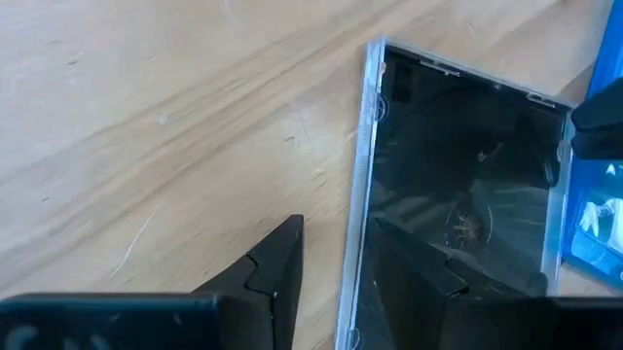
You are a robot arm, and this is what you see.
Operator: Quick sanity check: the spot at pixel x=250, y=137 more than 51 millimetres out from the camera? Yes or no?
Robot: Yes.
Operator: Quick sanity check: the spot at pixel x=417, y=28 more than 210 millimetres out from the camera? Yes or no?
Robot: No.
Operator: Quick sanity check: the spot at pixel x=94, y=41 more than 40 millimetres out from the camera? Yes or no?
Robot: Yes.
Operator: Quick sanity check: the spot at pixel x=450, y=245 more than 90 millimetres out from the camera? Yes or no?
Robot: Yes.
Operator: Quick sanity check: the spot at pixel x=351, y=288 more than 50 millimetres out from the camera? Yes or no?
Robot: Yes.
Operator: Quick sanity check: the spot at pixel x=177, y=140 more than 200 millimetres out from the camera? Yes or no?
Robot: No.
